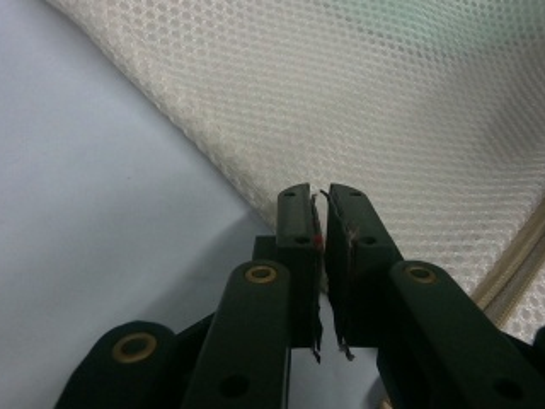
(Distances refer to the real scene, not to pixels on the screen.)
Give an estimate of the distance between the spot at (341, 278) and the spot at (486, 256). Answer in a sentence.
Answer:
The distance of the spot at (341, 278) from the spot at (486, 256) is about 2.6 in.
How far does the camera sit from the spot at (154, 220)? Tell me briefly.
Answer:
The scene depth at the spot at (154, 220) is 4.5 in.
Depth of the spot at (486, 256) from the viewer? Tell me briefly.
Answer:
The scene depth at the spot at (486, 256) is 4.6 in.
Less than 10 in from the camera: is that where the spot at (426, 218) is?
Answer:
Yes
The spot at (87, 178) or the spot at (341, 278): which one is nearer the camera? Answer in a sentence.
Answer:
In the depth comparison of the spot at (87, 178) and the spot at (341, 278), the closer one is the spot at (341, 278).
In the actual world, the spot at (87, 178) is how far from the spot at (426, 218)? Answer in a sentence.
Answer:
Measured point to point, the spot at (87, 178) and the spot at (426, 218) are 4.3 in apart.
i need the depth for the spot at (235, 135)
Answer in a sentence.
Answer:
In this image, the depth of the spot at (235, 135) is roughly 4.9 in.
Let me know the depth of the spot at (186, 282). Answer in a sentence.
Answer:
From the lens, the spot at (186, 282) is about 4.2 in away.
